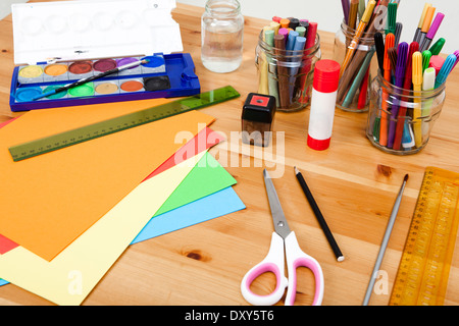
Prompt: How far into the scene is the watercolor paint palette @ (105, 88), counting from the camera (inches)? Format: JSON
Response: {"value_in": 37.8}

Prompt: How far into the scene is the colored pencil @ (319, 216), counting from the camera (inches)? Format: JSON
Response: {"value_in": 31.4}

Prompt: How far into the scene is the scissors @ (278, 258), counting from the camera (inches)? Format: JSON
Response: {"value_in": 29.7}

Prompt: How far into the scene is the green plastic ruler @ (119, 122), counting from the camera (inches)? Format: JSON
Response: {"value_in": 36.1}

